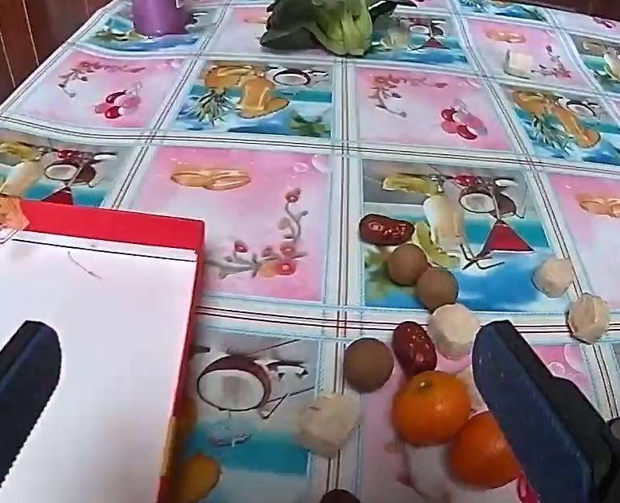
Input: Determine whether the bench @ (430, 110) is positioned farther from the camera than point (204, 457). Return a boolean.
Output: True
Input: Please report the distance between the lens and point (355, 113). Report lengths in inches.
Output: Around 15.2 in
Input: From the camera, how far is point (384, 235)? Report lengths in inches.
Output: Around 11.0 in
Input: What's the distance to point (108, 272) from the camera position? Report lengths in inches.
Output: Around 9.9 in
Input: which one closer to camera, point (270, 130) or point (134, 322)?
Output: Point (134, 322)
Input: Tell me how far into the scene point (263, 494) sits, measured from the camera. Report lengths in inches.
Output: Around 7.2 in
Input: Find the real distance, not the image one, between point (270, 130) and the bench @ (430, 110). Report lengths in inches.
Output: Around 5.5 in
